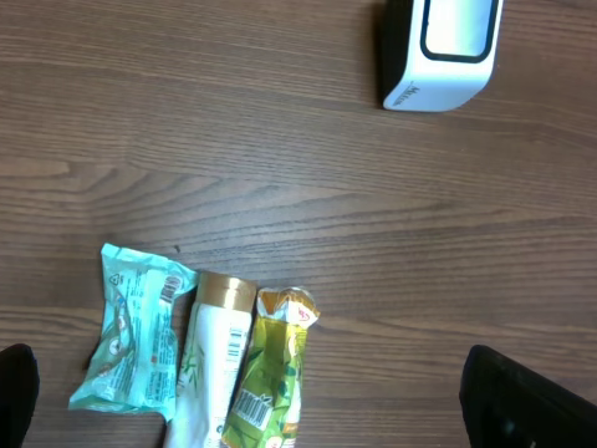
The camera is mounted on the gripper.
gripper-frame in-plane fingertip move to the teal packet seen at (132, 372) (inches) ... left by 3.3 and down by 6.4
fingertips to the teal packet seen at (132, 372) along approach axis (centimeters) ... 15.4
